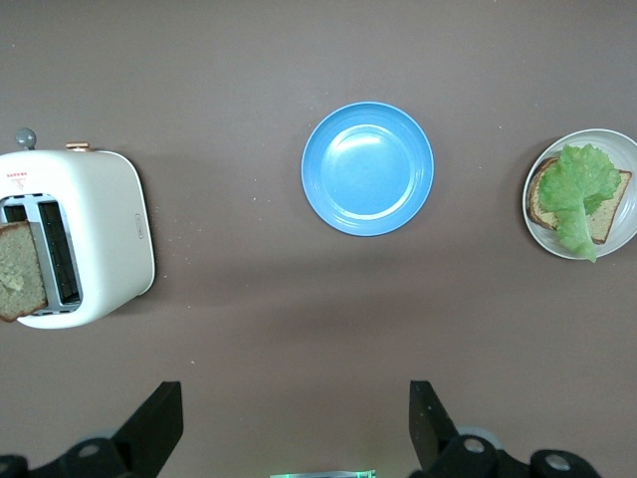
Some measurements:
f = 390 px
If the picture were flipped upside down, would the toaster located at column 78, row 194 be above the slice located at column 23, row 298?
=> no
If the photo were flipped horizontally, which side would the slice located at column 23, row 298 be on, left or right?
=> right
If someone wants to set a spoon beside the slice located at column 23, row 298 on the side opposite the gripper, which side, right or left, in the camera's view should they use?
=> left
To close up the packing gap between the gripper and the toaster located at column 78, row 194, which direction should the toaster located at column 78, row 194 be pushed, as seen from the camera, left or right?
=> right
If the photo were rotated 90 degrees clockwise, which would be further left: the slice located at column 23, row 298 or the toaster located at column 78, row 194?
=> the slice
